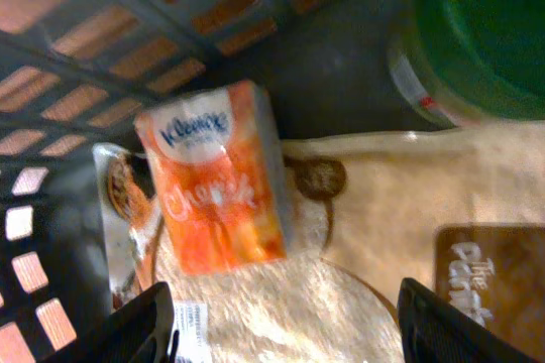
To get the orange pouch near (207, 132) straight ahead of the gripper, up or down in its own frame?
up
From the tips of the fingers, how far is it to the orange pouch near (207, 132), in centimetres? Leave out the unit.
7
